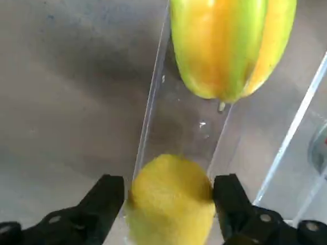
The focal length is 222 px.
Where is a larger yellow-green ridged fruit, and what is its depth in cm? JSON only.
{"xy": [231, 27], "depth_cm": 10.7}
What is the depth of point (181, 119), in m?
0.193
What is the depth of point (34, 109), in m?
0.166
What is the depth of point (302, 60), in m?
0.189
